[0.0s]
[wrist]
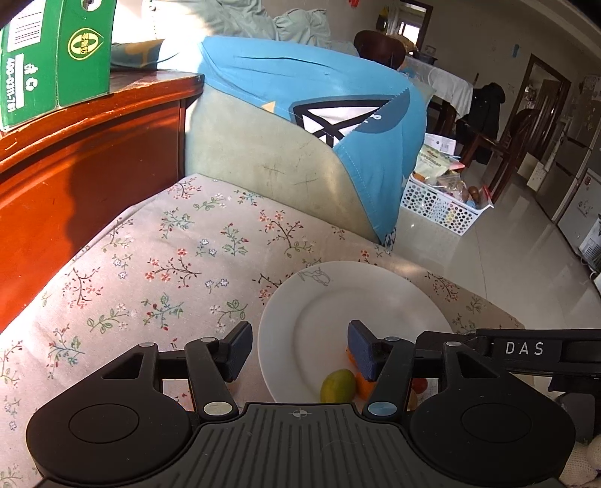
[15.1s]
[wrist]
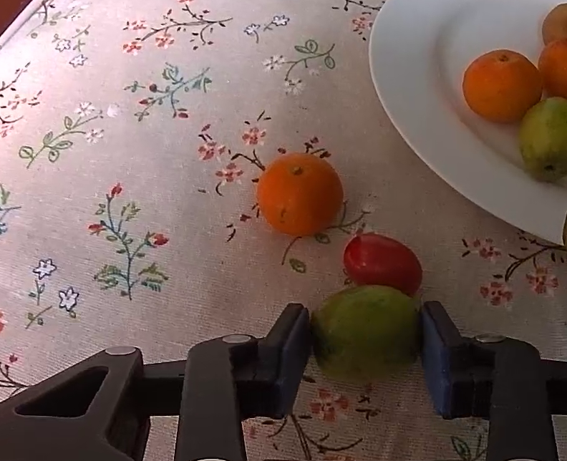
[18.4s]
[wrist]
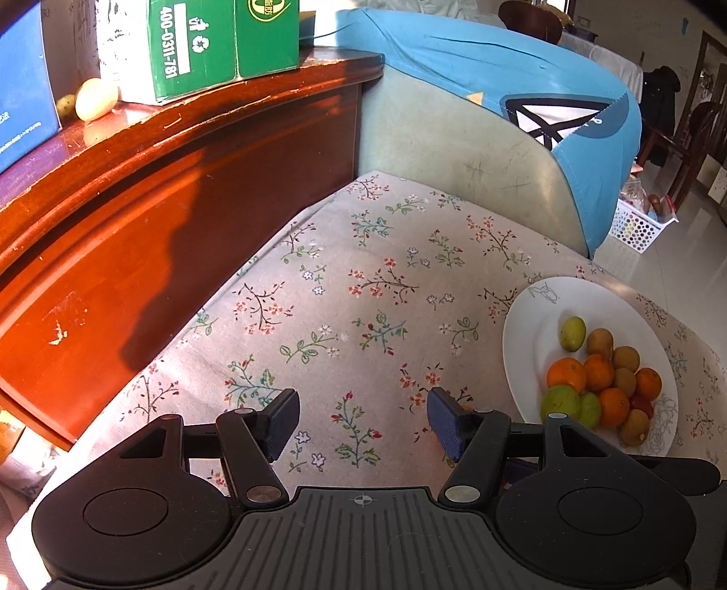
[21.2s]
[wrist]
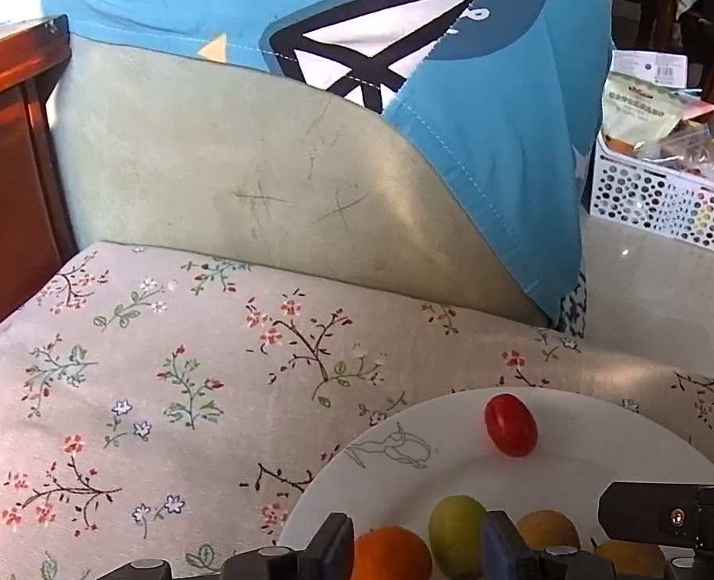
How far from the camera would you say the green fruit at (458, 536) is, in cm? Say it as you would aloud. Nineteen centimetres.
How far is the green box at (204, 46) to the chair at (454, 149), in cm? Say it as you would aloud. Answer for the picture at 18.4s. Twenty-nine centimetres.
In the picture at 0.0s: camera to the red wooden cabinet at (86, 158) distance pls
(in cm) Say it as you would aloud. Twenty-two centimetres.
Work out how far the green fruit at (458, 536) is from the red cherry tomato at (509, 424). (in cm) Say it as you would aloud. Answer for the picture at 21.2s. Six centimetres.
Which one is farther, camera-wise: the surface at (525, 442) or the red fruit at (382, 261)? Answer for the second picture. The red fruit at (382, 261).
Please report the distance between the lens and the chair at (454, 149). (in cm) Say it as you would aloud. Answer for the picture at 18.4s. Thirty-five centimetres.
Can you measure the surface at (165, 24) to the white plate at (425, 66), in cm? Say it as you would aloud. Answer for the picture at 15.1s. Fifteen centimetres.
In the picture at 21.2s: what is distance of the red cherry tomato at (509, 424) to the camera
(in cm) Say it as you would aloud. Twenty-three centimetres.
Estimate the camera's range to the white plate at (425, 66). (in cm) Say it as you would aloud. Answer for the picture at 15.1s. Twenty-three centimetres.
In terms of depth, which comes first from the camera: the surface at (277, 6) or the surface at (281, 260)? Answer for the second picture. The surface at (281, 260).
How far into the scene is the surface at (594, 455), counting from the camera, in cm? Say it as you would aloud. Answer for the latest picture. Twenty-three centimetres.
